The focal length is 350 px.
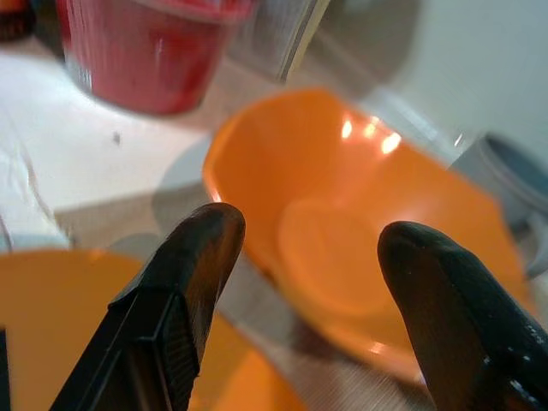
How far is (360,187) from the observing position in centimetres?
25.8

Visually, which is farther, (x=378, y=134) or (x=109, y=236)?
(x=378, y=134)

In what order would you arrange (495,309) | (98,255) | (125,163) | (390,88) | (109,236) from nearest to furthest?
(495,309), (98,255), (109,236), (125,163), (390,88)

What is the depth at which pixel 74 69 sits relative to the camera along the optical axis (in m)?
0.245

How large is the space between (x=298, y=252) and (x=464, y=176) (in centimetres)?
15.8

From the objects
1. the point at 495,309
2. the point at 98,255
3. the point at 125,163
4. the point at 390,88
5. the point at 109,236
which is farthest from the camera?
the point at 390,88

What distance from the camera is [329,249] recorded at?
232 millimetres

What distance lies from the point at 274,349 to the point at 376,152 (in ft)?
0.528

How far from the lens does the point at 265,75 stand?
380mm

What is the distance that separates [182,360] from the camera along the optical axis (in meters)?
0.065

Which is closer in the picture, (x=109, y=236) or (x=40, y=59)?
(x=109, y=236)

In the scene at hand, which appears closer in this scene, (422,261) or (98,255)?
(422,261)

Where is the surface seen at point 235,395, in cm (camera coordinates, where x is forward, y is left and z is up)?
(13.7, 1.6, -7.5)

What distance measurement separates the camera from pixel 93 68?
229 millimetres

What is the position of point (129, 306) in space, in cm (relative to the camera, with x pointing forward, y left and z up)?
(6.3, 2.7, -1.8)

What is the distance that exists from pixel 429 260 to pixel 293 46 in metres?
0.325

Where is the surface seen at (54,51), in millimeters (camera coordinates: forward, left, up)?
(261, 170, 120)

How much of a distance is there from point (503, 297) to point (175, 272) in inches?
2.43

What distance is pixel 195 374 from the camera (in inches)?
2.87

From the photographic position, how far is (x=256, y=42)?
0.354 metres

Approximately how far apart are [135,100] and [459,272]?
0.771ft

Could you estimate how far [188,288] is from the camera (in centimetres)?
6.5

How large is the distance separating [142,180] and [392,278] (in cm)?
17.3
